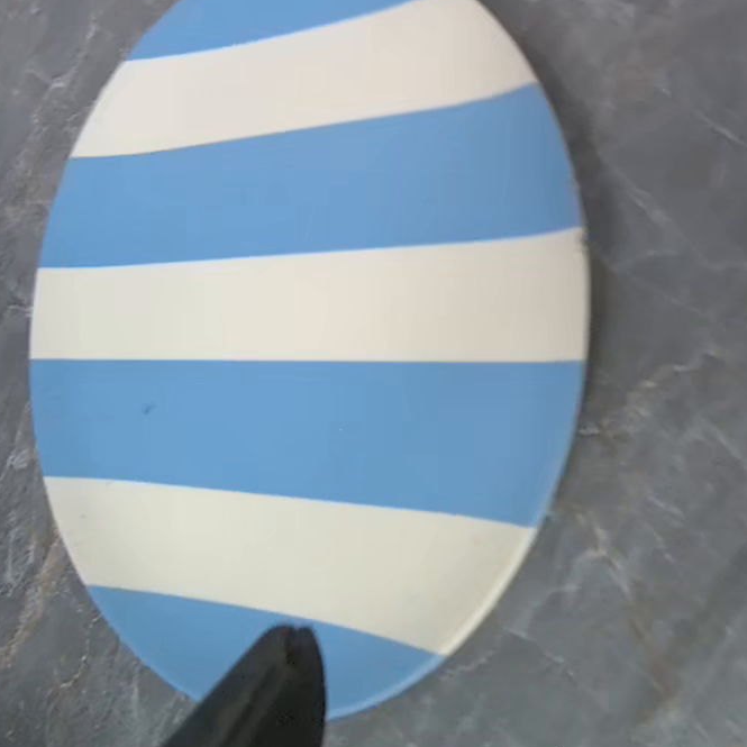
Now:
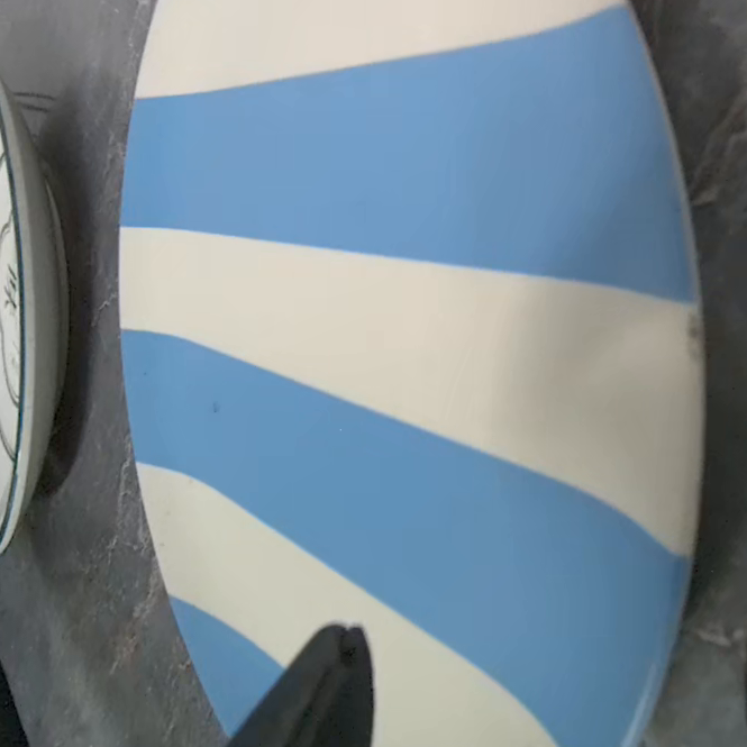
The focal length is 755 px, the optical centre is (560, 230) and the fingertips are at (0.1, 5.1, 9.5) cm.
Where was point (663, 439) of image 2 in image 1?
[561, 310]
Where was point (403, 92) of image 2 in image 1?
[371, 138]
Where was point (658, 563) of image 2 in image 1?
[563, 378]
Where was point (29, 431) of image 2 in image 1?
out of view
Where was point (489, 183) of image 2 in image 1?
[428, 190]
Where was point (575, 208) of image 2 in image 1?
[504, 193]
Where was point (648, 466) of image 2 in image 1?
[553, 327]
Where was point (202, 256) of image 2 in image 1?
[136, 285]
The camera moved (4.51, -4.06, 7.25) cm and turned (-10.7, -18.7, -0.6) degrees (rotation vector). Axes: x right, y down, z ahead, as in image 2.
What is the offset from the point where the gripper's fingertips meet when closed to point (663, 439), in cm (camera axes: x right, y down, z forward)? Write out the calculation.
Match in image 1: (561, 310)
Lens distortion: small
Without the rotation = (561, 310) rotated by (10.7, 18.7, 0.6) degrees = (817, 169)
Shift in y = 169 - 439 = -270 px
Pixels from centre = 169 - 230 = -61 px
Depth = (focal length * move down - pixels from centre * move ahead) / shift = (755 * (-4.06) - (-61) * 7.25) / (-270) = (-3065.3 - (-442.25)) / (-270) = -2623.05 / (-270) = 9.7 cm
Right of the camera ~ 1.3 cm
Down from the camera ~ 2.5 cm
Offset = (right, down, depth) - fingertips = (1.3, 2.5, 9.7) - (0.1, 5.1, 9.5) = (1.2, -2.6, 0.2) cm
Would the fingertips close on that exact spot? no
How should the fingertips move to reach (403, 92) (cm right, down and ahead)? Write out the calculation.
Match in image 1: (371, 138)
Lens distortion: small
Without the rotation = (371, 138) rotated by (10.7, 18.7, 0.6) degrees = (621, -7)
Shift in x = 621 - 403 = 218 px
Pixels from centre = 621 - 560 = 61 px
Depth = (focal length * move right - pixels from centre * move ahead) / shift = (755 * 4.51 - 61 * 7.25) / 218 = (3405.05 - 442.25) / 218 = 2962.8 / 218 = 13.6 cm
Right of the camera ~ -2.8 cm
Down from the camera ~ -2.3 cm
Offset = (right, down, depth) - fingertips = (-2.8, -2.3, 13.6) - (0.1, 5.1, 9.5) = (-2.9, -7.4, 4.1) cm
Would the fingertips close on that exact spot? no
